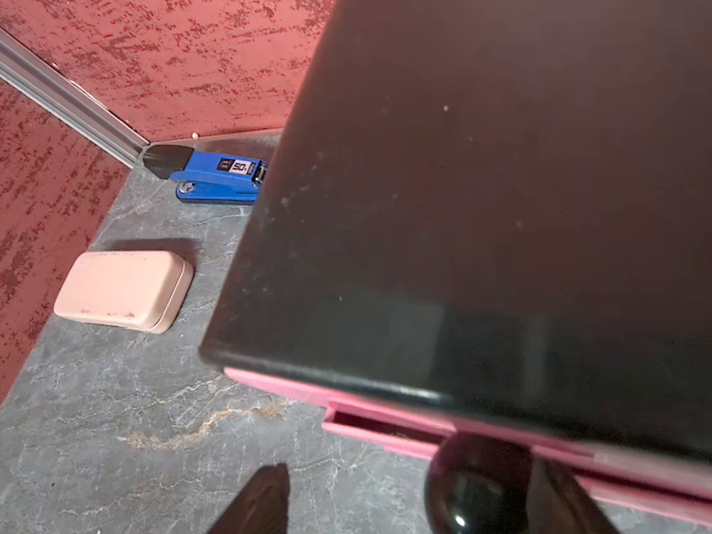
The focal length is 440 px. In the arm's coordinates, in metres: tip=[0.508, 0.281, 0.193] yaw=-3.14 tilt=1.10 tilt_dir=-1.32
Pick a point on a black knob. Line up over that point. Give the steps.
Black knob: pixel (478, 470)
Going straight down, the gripper lands at: (412, 493)
Gap right in the picture ≈ 0.016 m
Gap up in the picture ≈ 0.003 m
Picture right, in the arm's axes = (cos(yaw), sin(yaw)) = (cos(-3.14), sin(-3.14)) = (-1.000, -0.002)
Picture up, in the arm's axes = (-sin(yaw), cos(yaw)) = (0.002, -1.000)
Move = gap right * picture right + gap up * picture up = 0.016 * (-1.000, -0.002) + 0.003 * (0.002, -1.000) = (-0.016, -0.003) m
New position = tip + move = (0.508, 0.281) + (-0.016, -0.003) = (0.492, 0.278) m
Length of the move = sqrt((-0.016)^2 + (-0.003)^2) = 0.016 m
Already lined up (within 0.02 m)? 0.016 < 0.02, so yes
